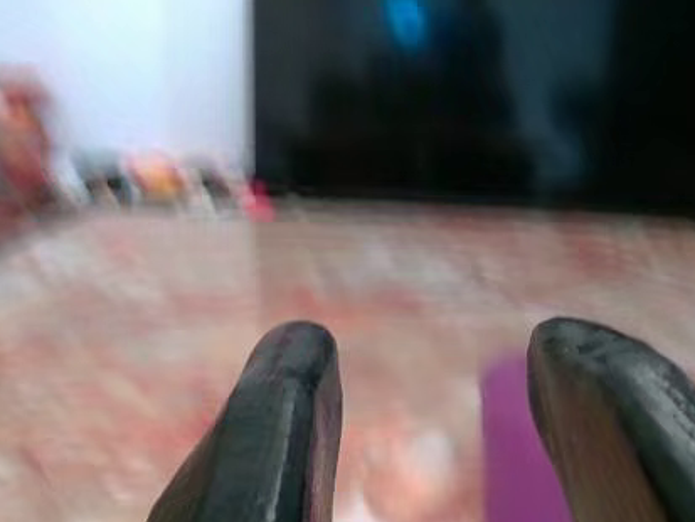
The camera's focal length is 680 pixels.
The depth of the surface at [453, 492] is 33.3 cm.
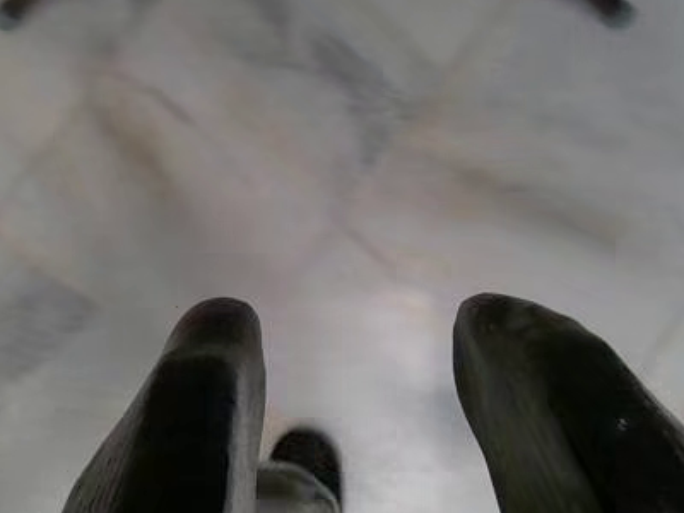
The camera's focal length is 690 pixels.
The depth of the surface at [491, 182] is 68.9 cm.
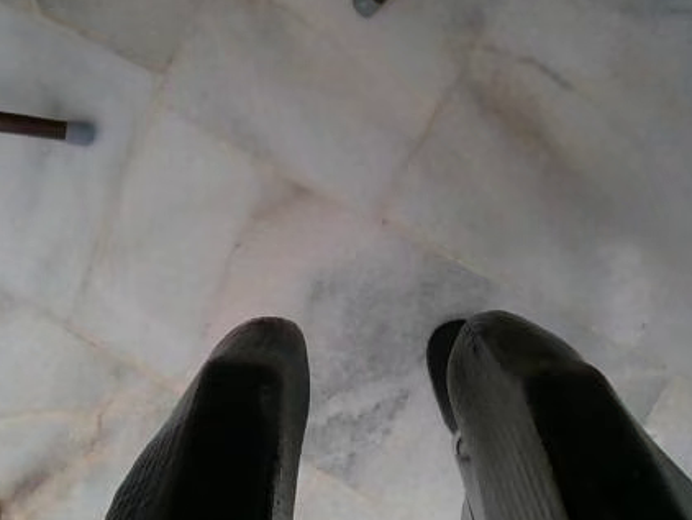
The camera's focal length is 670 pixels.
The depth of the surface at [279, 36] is 69.7 cm.
